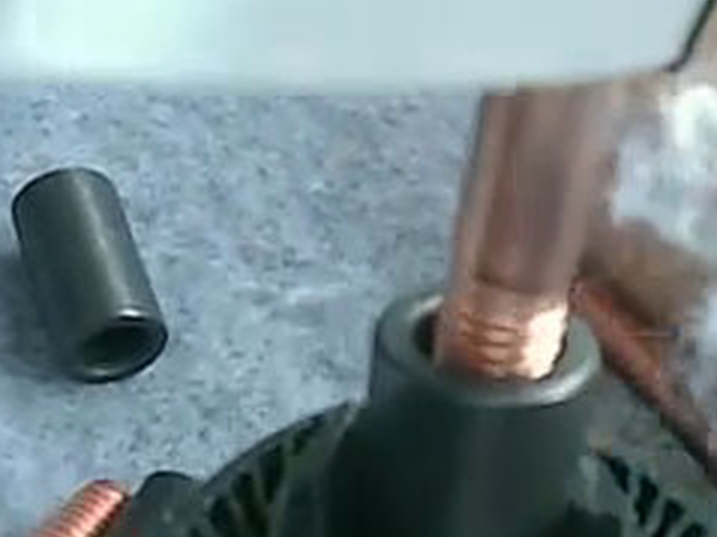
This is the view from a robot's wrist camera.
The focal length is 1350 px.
Could you figure out which of the black sleeve at x=460, y=529 and the spare sleeve at x=91, y=271 is farther away?
a) the spare sleeve
b) the black sleeve
Answer: a)
Width of the spare sleeve at x=91, y=271 please. Use millimetres.
Answer: 18 mm.
Need the spare sleeve at x=91, y=271's length.
a) 38 mm
b) 59 mm
Answer: a)
